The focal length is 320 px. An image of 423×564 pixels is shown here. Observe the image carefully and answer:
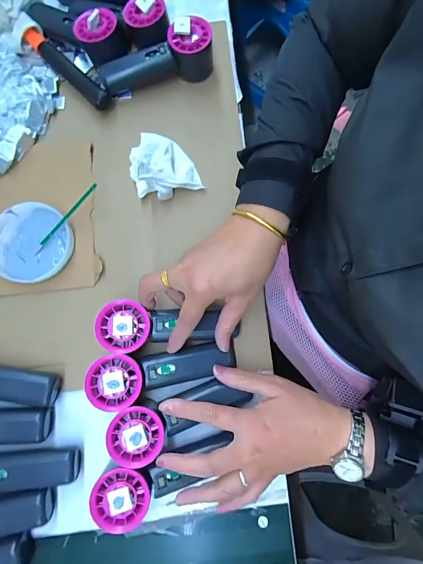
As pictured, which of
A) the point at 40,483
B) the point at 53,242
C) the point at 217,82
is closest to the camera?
the point at 40,483

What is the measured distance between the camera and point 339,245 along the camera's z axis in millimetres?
258

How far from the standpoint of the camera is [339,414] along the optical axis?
0.31 metres

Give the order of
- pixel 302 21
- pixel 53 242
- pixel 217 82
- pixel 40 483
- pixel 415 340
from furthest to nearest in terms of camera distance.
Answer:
1. pixel 217 82
2. pixel 53 242
3. pixel 40 483
4. pixel 302 21
5. pixel 415 340

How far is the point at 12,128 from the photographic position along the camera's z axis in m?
0.42

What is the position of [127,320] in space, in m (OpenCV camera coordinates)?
(-0.090, 0.041, 0.342)

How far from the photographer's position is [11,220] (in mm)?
408

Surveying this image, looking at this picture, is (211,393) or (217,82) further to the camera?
(217,82)

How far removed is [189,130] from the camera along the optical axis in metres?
0.43

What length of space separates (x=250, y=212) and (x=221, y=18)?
0.37m

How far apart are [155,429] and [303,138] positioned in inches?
12.74

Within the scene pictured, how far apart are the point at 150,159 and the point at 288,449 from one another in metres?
0.37

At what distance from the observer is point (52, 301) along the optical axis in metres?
0.40

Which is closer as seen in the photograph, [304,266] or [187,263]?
[187,263]

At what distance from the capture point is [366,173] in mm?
216

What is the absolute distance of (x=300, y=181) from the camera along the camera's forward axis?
30.2 cm

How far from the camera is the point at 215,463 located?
303mm

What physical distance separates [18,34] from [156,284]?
1.398 ft

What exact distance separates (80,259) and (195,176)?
0.608ft

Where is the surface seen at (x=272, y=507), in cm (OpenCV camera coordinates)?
(6.8, 25.1, 35.6)

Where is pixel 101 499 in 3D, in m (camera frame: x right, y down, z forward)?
(-0.108, 0.213, 0.317)

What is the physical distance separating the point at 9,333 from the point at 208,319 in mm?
249

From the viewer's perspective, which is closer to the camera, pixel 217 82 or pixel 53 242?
pixel 53 242
